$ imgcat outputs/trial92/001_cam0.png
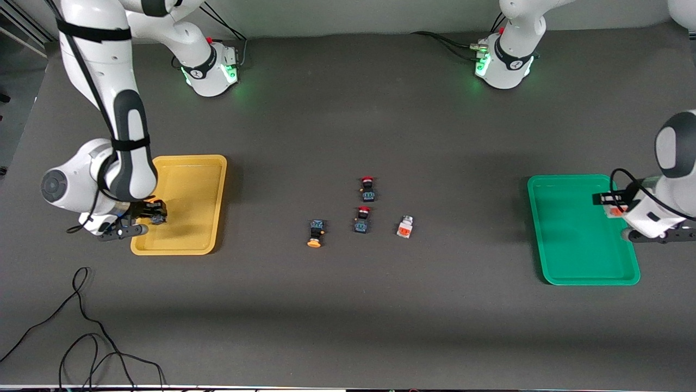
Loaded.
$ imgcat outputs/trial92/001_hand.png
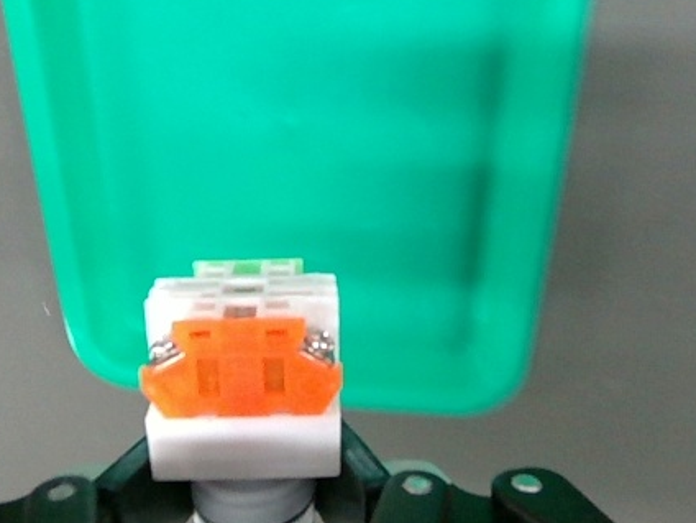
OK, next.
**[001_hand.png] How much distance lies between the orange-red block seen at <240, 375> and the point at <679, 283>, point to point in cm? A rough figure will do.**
Taking depth into account, the orange-red block seen at <240, 375> and the point at <679, 283> are 32 cm apart.

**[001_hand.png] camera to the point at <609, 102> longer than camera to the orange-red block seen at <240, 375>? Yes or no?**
Yes.

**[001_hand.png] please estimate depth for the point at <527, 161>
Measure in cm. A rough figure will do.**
The distance between the lens and the point at <527, 161> is 30 cm.

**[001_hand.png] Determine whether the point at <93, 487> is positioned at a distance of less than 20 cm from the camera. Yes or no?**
Yes.

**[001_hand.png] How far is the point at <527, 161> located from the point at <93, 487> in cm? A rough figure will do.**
Straight-line distance, the point at <527, 161> to the point at <93, 487>: 25 cm.

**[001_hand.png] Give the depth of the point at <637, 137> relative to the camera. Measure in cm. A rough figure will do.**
The camera is separated from the point at <637, 137> by 32 cm.

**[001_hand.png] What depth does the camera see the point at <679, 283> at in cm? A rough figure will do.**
Along the camera's viewing axis, the point at <679, 283> is 36 cm out.

